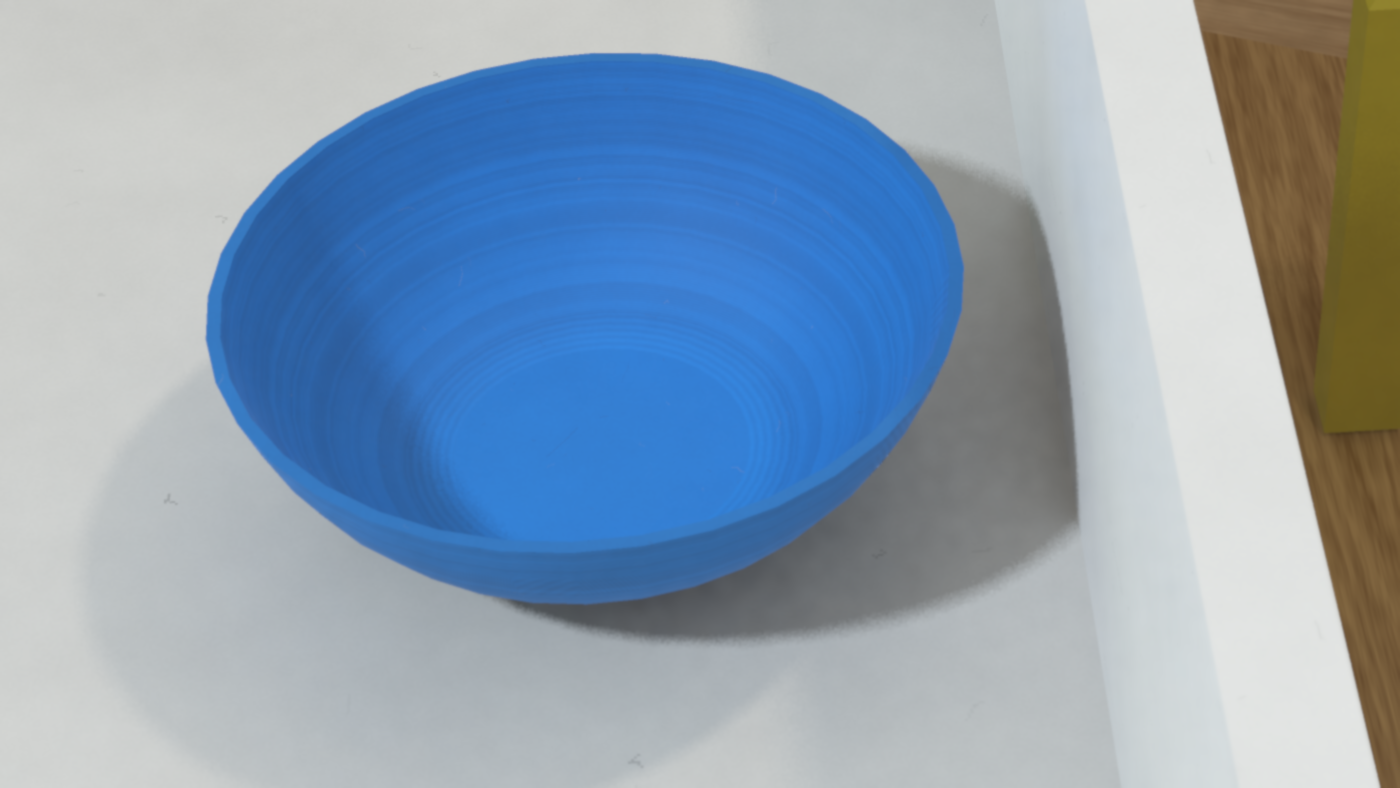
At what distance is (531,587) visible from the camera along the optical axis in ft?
2.051

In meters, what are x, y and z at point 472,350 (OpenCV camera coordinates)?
(-0.051, -0.010, 0.720)

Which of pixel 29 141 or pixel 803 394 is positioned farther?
pixel 29 141

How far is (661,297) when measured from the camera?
0.727 meters

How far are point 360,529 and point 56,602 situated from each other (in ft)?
0.292

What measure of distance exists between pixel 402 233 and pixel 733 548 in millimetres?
137

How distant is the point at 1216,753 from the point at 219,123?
1.267ft

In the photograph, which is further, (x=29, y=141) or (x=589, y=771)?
(x=29, y=141)

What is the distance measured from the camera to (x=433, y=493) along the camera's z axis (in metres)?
0.689

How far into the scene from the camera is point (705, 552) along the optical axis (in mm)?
618

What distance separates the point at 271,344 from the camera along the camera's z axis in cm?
68.3

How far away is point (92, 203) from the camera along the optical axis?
776 millimetres

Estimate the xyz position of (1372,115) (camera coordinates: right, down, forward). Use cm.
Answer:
(38.2, -15.8, 182.8)

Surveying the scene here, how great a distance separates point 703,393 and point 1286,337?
141.1 cm

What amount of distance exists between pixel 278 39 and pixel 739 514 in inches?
10.37

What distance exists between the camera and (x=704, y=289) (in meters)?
0.724

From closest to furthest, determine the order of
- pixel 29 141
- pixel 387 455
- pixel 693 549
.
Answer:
pixel 693 549, pixel 387 455, pixel 29 141

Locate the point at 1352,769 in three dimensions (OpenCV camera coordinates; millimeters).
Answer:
(95, 54, 467)

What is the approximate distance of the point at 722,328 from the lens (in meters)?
0.720

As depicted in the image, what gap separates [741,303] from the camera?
72.0 cm

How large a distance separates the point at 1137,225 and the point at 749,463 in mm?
155

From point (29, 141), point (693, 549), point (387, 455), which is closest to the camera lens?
point (693, 549)

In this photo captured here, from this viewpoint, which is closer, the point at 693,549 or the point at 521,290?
the point at 693,549
